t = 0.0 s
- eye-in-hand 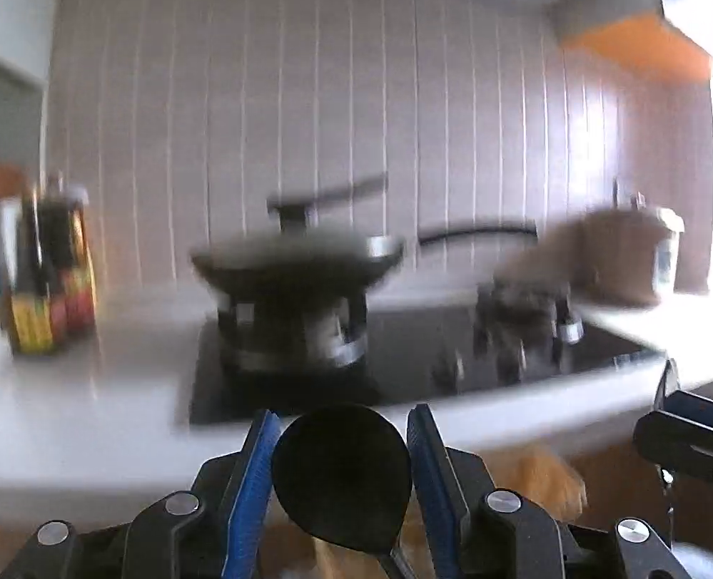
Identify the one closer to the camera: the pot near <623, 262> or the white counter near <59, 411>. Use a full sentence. Between the pot near <623, 262> and the white counter near <59, 411>, the lens is nearest to the white counter.
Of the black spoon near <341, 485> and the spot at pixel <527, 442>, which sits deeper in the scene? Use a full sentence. From the camera's viewpoint, the farther of the black spoon near <341, 485> and the spot at pixel <527, 442> is the spot at pixel <527, 442>.
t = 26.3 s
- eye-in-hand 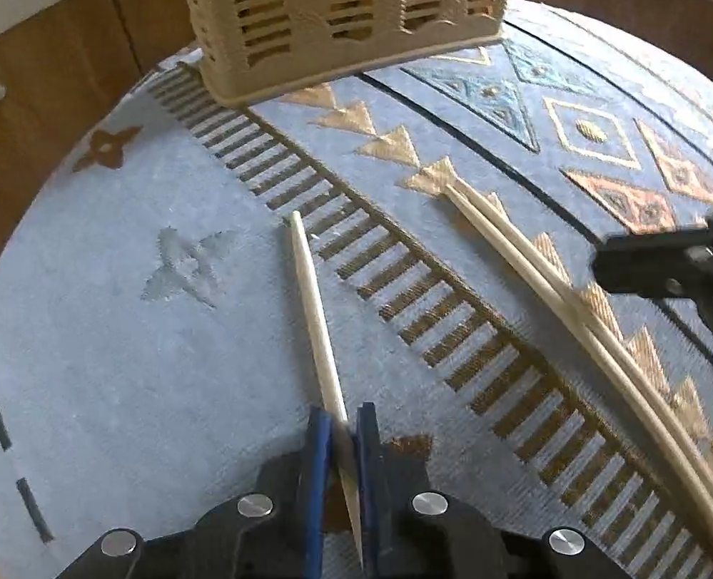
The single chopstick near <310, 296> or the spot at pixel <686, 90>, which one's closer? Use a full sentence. Comparing the spot at pixel <686, 90> with the single chopstick near <310, 296>, the nearer to the camera is the single chopstick near <310, 296>.
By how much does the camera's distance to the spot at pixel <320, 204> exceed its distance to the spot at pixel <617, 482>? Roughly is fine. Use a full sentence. The distance from the camera to the spot at pixel <320, 204> exceeds that to the spot at pixel <617, 482> by 5cm.
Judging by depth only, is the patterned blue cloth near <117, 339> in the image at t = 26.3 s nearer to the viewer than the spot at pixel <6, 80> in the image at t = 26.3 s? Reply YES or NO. YES
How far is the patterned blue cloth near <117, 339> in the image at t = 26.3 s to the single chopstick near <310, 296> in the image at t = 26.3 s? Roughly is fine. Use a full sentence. The distance from the patterned blue cloth near <117, 339> in the image at t = 26.3 s to the single chopstick near <310, 296> in the image at t = 26.3 s is 7cm.
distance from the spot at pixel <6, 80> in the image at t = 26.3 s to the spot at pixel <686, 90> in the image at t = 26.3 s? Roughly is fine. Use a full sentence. As the crow flies, the spot at pixel <6, 80> in the image at t = 26.3 s to the spot at pixel <686, 90> in the image at t = 26.3 s is 50cm.
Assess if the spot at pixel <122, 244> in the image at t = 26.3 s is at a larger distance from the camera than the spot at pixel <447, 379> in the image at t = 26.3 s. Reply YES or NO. YES
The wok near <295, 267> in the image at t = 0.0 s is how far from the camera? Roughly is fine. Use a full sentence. The estimated depth of the wok near <295, 267> in the image at t = 0.0 s from the camera is 50cm.
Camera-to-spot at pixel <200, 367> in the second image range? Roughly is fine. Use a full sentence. The distance between the lens and the spot at pixel <200, 367> in the second image is 14cm.
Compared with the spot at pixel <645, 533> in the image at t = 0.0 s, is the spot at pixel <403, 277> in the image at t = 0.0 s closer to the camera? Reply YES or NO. NO
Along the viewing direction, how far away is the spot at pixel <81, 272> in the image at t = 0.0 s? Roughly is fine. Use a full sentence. Along the camera's viewing axis, the spot at pixel <81, 272> in the image at t = 0.0 s is 66cm out.
